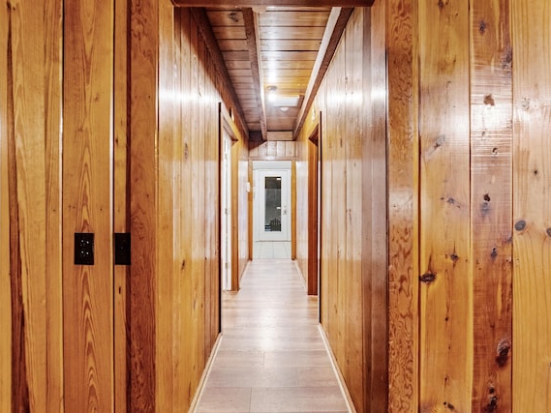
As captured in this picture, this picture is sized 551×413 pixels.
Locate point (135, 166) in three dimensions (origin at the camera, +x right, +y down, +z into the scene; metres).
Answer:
(-0.51, -0.14, 1.15)

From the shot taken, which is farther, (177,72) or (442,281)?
(177,72)

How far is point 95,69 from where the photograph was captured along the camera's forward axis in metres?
1.12

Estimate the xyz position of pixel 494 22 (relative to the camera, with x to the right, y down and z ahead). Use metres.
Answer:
(0.75, -0.63, 1.09)

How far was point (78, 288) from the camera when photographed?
3.70 feet

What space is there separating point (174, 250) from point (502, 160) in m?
1.35

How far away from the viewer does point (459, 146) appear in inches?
43.0

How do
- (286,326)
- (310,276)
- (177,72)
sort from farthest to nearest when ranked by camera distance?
(310,276) → (286,326) → (177,72)

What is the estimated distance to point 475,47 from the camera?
1093 mm

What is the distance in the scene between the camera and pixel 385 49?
116 cm

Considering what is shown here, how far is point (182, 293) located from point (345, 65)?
1.73 metres

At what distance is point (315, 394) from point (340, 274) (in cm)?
78

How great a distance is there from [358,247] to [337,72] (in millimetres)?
1353

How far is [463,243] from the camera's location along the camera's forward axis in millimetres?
1098

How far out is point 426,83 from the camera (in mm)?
1112

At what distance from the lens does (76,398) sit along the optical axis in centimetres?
113

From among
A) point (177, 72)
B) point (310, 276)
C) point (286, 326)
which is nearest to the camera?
point (177, 72)

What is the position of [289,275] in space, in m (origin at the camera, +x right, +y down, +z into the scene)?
(0.22, 1.10, 5.01)

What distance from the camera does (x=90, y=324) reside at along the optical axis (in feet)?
3.69

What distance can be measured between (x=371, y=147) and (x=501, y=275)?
2.13 feet

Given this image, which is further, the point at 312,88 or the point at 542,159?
the point at 312,88

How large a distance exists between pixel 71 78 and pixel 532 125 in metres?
1.61

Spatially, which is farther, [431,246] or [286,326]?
[286,326]
